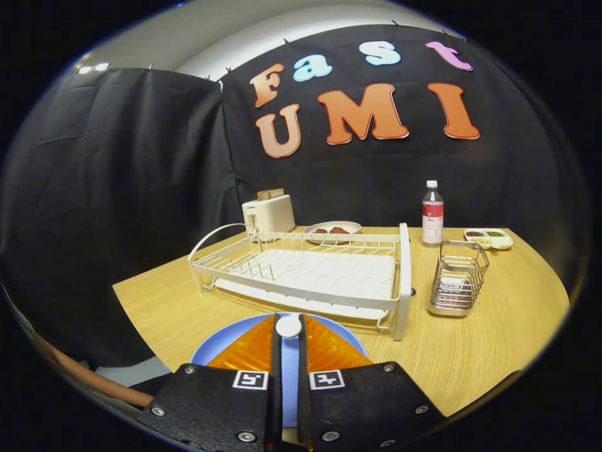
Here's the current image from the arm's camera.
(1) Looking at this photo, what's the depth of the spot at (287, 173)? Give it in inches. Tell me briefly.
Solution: That's 36.8 inches.
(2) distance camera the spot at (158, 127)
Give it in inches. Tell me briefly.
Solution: It's about 29.4 inches away.
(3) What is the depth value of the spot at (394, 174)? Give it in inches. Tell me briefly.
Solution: I'd estimate 27.1 inches.
